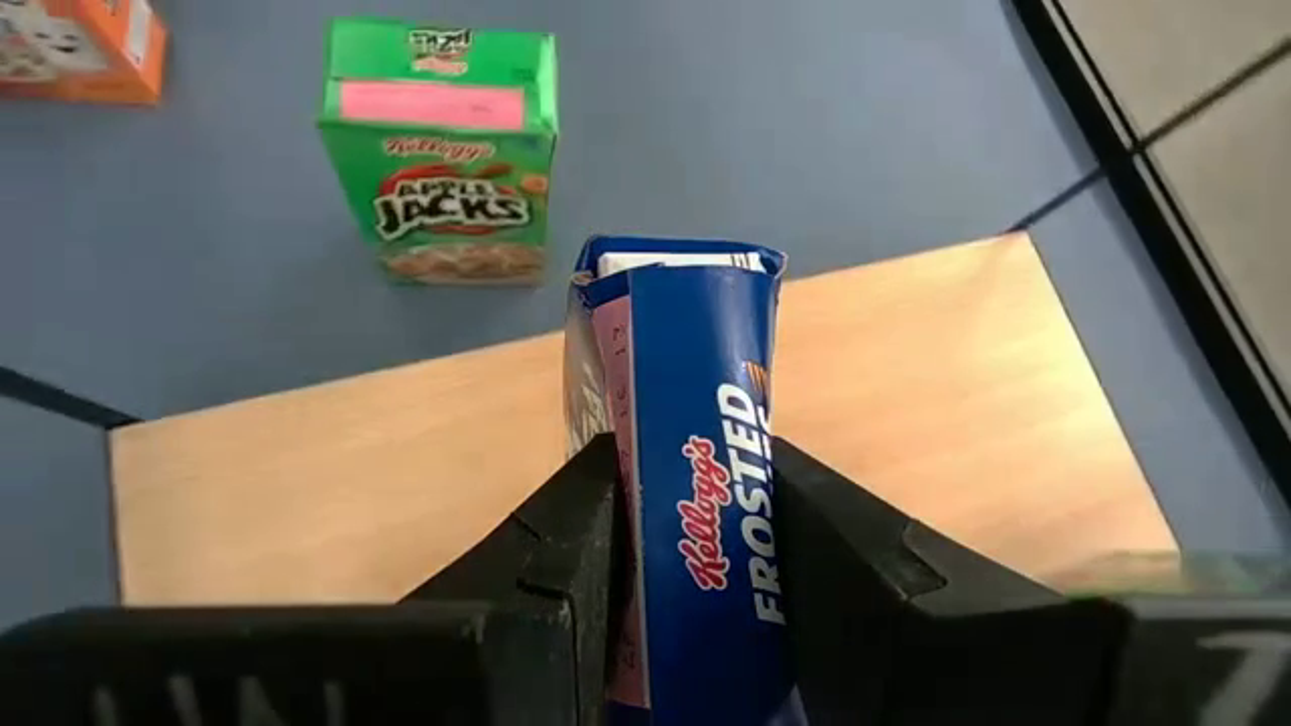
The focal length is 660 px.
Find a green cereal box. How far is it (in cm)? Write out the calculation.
Pixel: (436, 122)
Edge pixels: (325, 144), (550, 163)
Size in pixels = √((550 − 325)² + (163 − 144)²) = 226 px
Physical size ≈ 7.0 cm
Distance from the camera = focal length × physical size ÷ size in pixels = 660 × 7.0 ÷ 226 = 20.4 cm
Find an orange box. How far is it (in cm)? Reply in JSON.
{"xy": [83, 47], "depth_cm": 27.6}
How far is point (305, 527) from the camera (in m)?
0.228
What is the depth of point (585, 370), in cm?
10.7
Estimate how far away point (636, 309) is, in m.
0.095
